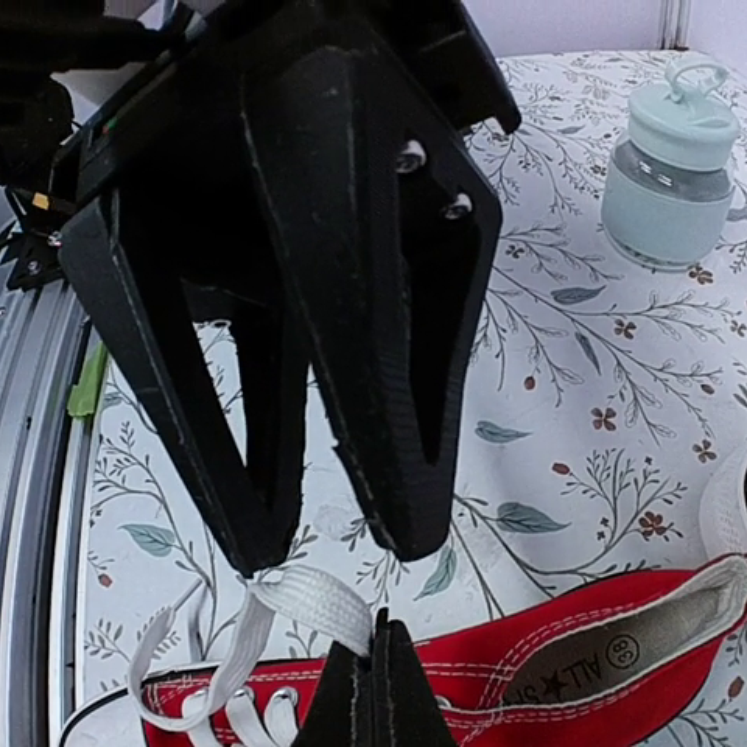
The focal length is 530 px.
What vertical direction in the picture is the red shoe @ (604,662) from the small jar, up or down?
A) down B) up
A

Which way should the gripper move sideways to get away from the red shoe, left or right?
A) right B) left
B

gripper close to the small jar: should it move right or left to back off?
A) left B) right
A

